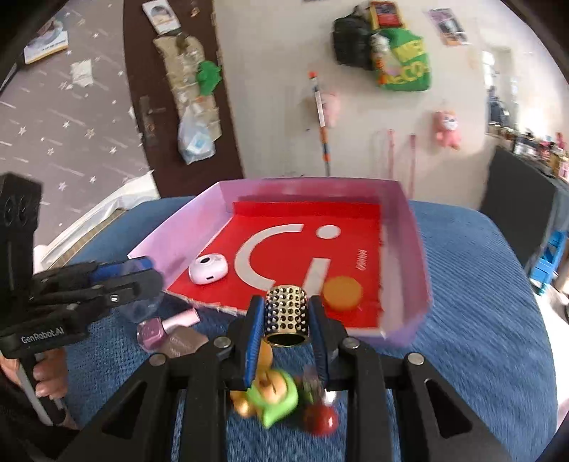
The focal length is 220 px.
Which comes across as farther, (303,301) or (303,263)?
(303,263)

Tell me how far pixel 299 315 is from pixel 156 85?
1.17 meters

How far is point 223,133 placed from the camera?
1.26 meters

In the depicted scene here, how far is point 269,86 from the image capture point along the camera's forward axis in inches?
43.80

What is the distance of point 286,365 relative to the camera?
6.51 inches

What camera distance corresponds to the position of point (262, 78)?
1.08 metres

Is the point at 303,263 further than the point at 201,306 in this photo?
Yes

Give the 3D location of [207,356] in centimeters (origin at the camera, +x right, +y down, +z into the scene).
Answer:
(-2.7, 3.8, 6.5)

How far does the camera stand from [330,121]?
1.07 metres

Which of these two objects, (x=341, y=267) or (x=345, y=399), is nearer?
(x=345, y=399)

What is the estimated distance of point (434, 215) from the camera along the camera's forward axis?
12.19 inches

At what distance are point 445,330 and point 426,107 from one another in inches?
51.81

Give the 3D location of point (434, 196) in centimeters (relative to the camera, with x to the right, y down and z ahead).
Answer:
(99.1, -33.3, 117.4)

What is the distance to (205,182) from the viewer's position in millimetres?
1200

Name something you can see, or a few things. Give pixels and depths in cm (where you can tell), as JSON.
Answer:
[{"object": "blue textured cloth", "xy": [480, 302]}, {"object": "red ball", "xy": [320, 419], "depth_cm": 10.9}, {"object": "gold studded cylinder", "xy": [286, 315], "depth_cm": 11.2}, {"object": "pink nail polish bottle", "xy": [160, 327], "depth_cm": 19.2}]

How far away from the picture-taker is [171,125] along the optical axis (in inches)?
34.02

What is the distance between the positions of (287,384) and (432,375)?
0.10 m

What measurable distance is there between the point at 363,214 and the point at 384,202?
36 millimetres
